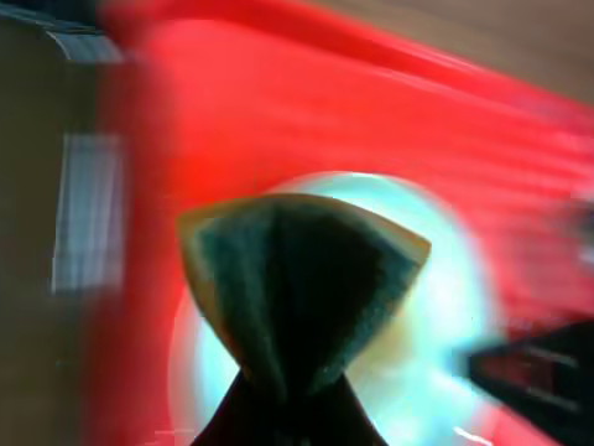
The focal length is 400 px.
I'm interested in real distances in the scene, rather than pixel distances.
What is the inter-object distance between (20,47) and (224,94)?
8.8cm

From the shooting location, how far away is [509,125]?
323mm

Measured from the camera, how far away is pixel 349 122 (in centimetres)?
24.4

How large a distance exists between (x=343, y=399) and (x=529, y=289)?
30.9 cm

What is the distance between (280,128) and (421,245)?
122mm

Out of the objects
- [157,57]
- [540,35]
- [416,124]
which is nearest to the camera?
[157,57]

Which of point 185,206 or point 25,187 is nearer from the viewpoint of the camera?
point 25,187

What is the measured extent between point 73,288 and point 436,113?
0.809ft

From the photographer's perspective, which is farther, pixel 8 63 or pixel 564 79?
pixel 564 79

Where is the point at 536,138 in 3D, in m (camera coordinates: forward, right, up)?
(0.340, 0.204, 0.072)

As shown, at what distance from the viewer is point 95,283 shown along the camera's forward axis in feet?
0.554

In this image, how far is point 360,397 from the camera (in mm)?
231

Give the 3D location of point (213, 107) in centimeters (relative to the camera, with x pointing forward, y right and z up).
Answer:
(20.2, -4.2, 5.8)

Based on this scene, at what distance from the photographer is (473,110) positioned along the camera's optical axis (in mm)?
303

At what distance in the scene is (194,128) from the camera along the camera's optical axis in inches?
7.72

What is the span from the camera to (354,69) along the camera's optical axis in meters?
0.248

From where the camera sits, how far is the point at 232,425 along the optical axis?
0.060 m
